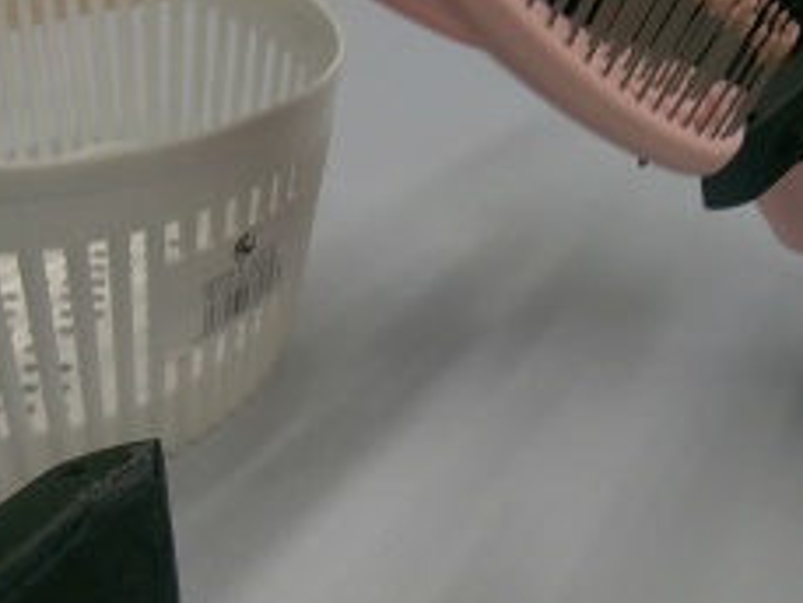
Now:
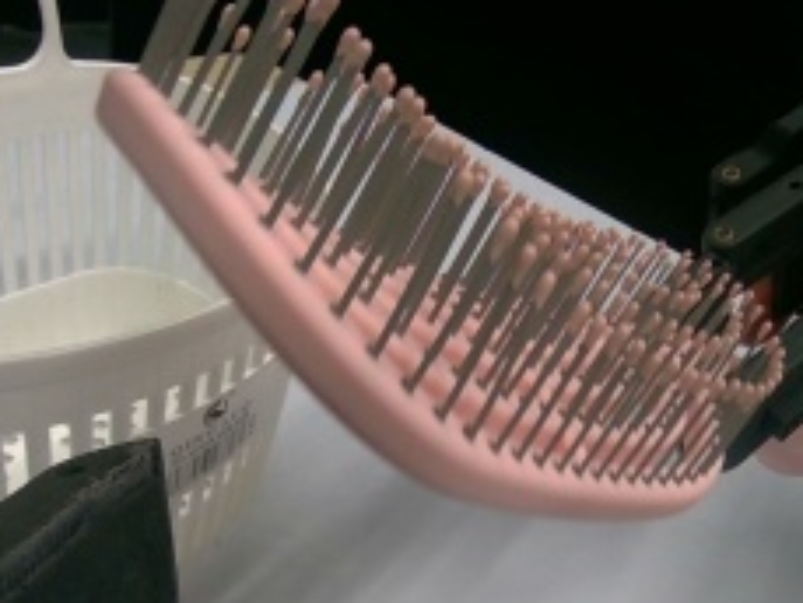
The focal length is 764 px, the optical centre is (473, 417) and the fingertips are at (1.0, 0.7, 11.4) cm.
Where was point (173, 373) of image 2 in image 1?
[203, 195]
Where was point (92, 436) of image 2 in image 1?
[129, 256]
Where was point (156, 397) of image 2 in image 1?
[188, 221]
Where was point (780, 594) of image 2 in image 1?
[787, 420]
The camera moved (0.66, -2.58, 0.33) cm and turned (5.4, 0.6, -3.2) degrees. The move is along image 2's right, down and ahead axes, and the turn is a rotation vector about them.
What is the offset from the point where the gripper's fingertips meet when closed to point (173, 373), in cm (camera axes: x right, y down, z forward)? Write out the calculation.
Same point in image 1: (203, 195)
Lens distortion: small
Corrected for the turn = (203, 195) rotated by (-5.4, -0.6, 3.2) degrees = (211, 256)
Parallax in y = 256 - 373 = -117 px
Pixels from centre = 256 - 417 = -161 px
Depth = (focal length * move down - pixels from centre * move ahead) / parallax = (764 * (-2.58) - (-161) * 0.33) / (-117) = (-1971.12 - (-53.13)) / (-117) = -1917.99 / (-117) = 16.4 cm
Right of the camera = (x - centre x) * depth / focal length = (173 - 473) * 16.4 / 764 = -6.4 cm
Down from the camera = (y - centre y) * depth / focal length = (373 - 417) * 16.4 / 764 = -0.9 cm
Offset = (right, down, depth) - fingertips = (-6.4, -0.9, 16.4) - (1.0, 0.7, 11.4) = (-7.4, -1.6, 5.0) cm
Would the fingertips close on that exact spot? no
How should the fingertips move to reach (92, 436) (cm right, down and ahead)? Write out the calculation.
Same point in image 1: (129, 256)
Lens distortion: small
Corrected for the turn = (129, 256) rotated by (-5.4, -0.6, 3.2) degrees = (132, 311)
Parallax in y = 311 - 436 = -125 px
Pixels from centre = 311 - 417 = -106 px
Depth = (focal length * move down - pixels from centre * move ahead) / parallax = (764 * (-2.58) - (-106) * 0.33) / (-125) = (-1971.12 - (-34.98)) / (-125) = -1936.14 / (-125) = 15.5 cm
Right of the camera = (x - centre x) * depth / focal length = (92 - 473) * 15.5 / 764 = -7.7 cm
Down from the camera = (y - centre y) * depth / focal length = (436 - 417) * 15.5 / 764 = 0.4 cm
Offset = (right, down, depth) - fingertips = (-7.7, 0.4, 15.5) - (1.0, 0.7, 11.4) = (-8.7, -0.3, 4.1) cm
Would the fingertips close on that exact spot? no
